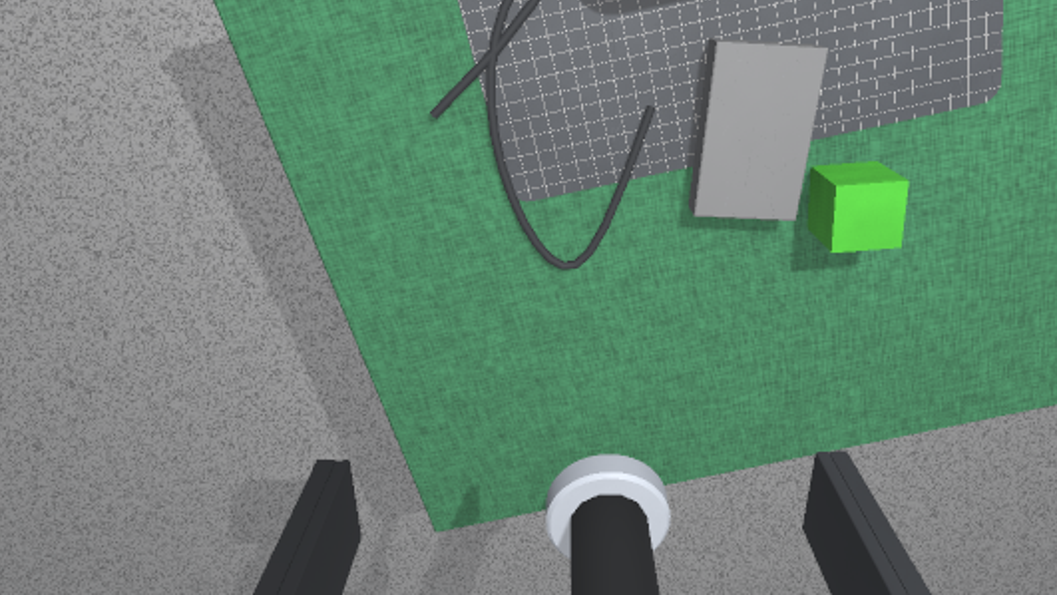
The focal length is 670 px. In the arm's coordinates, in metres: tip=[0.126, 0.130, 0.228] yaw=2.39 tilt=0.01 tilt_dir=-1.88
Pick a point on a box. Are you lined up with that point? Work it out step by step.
Box: pixel (755, 128)
Where the gripper would land: (567, 126)
Error right in the picture ~ 0.106 m
Error up in the picture ~ 0.003 m
Picture right, in the arm's axes = (cos(yaw), sin(yaw)) = (cos(2.39), sin(2.39)) = (-0.731, 0.683)
Picture up, in the arm's axes = (-sin(yaw), cos(yaw)) = (-0.683, -0.731)
Move = error right * picture right + error up * picture up = 0.106 * (-0.731, 0.683) + 0.003 * (-0.683, -0.731) = (-0.080, 0.070) m
New position = tip + move = (0.126, 0.130) + (-0.080, 0.070) = (0.046, 0.200) m
Length of the move = sqrt((-0.080)**2 + 0.070**2) = 0.106 m
Lined up (within 0.02 m)? 0.106 >= 0.02, so no
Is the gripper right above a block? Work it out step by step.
Block: pixel (856, 205)
Where the gripper would land: (567, 126)
Error right in the picture ~ 0.161 m
Error up in the picture ~ -0.037 m
Picture right, in the arm's axes = (cos(yaw), sin(yaw)) = (cos(2.39), sin(2.39)) = (-0.731, 0.683)
Picture up, in the arm's axes = (-sin(yaw), cos(yaw)) = (-0.683, -0.731)
Move = error right * picture right + error up * picture up = 0.161 * (-0.731, 0.683) + (-0.037) * (-0.683, -0.731) = (-0.092, 0.137) m
New position = tip + move = (0.126, 0.130) + (-0.092, 0.137) = (0.034, 0.267) m
Length of the move = sqrt((-0.092)**2 + 0.137**2) = 0.165 m
Lined up (within 0.02 m)? 0.165 >= 0.02, so no
